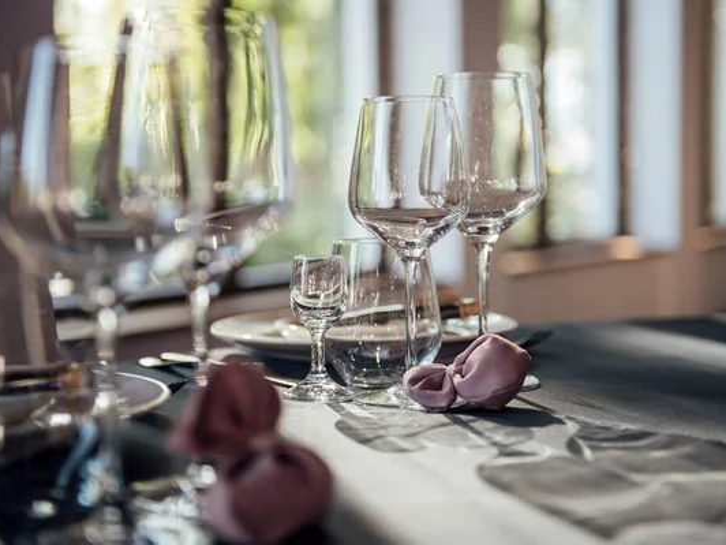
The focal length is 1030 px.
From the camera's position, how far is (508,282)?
4.67 meters

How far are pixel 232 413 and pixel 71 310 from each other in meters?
2.17

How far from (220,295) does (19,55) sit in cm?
303

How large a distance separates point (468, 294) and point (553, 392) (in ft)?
11.3

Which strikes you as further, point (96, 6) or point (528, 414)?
point (96, 6)

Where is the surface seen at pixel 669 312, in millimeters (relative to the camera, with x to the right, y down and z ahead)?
(1725, 223, 5790)

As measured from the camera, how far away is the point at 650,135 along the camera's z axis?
564 cm

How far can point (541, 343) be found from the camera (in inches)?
43.8

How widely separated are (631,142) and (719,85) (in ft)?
3.31

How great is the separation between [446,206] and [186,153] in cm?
32

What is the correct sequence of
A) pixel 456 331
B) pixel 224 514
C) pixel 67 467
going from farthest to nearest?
pixel 456 331, pixel 67 467, pixel 224 514

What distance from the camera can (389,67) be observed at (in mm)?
4157

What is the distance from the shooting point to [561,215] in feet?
17.2

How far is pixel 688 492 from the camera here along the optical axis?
58 centimetres

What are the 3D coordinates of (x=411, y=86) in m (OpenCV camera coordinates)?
(0.19, -0.75, 4.13)

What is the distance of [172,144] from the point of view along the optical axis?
547 mm

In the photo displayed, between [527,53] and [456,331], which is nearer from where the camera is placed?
[456,331]

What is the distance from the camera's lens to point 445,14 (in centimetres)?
414

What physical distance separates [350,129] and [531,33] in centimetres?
130

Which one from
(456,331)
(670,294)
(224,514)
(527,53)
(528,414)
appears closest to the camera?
(224,514)

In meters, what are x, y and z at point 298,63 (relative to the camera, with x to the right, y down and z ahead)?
(-0.25, -0.80, 3.96)

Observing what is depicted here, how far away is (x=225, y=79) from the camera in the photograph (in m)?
0.64

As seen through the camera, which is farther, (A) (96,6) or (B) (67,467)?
(A) (96,6)
